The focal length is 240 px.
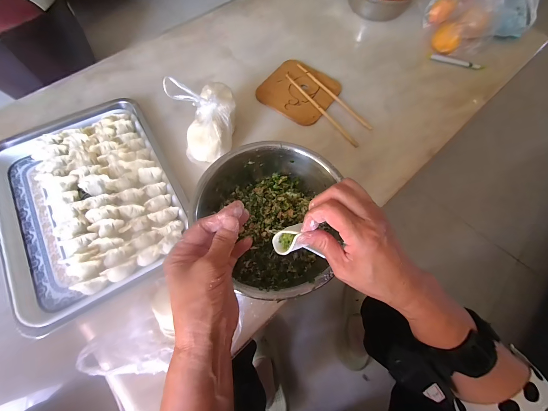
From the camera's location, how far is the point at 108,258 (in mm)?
381

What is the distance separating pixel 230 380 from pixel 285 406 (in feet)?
1.784

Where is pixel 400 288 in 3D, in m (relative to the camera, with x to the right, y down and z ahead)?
(0.111, 0.073, 0.212)

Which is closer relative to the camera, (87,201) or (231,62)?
(87,201)

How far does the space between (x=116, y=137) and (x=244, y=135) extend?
0.245 metres

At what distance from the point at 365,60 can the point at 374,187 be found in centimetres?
36.0

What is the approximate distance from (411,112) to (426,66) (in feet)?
0.569

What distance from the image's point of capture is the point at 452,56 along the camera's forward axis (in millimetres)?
626

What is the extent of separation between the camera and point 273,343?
67.8 cm

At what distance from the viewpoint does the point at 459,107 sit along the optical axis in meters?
0.567

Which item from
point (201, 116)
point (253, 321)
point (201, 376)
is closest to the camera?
point (201, 376)

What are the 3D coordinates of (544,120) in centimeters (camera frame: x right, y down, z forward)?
(123.6, -39.0, 110.1)

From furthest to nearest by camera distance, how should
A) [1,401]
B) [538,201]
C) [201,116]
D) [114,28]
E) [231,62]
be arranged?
1. [114,28]
2. [538,201]
3. [1,401]
4. [231,62]
5. [201,116]

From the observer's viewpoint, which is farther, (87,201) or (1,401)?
(1,401)

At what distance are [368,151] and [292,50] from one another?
0.325 metres

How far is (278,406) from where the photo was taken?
61.9 centimetres

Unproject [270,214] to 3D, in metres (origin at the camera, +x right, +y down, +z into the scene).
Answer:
(-0.005, 0.015, 0.387)

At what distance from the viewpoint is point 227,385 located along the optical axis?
21.6cm

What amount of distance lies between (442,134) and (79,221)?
724 mm

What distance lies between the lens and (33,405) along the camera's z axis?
0.685m

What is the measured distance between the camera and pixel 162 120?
50.2cm

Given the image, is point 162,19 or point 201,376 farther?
point 162,19

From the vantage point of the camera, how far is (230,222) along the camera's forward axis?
9.33 inches
